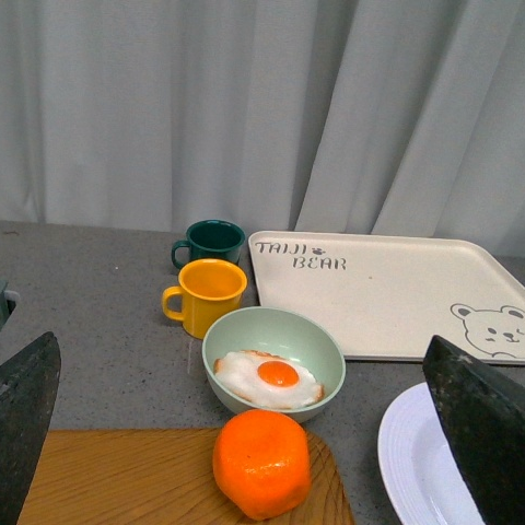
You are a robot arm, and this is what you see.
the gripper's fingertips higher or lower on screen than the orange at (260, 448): Higher.
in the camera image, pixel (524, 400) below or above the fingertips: Below.
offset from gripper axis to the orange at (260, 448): 3.5 cm to the right, 20.0 cm down.
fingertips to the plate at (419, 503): 15.7 cm to the right, 25.0 cm down, 11.5 cm forward.
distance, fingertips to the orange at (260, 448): 23.8 cm.
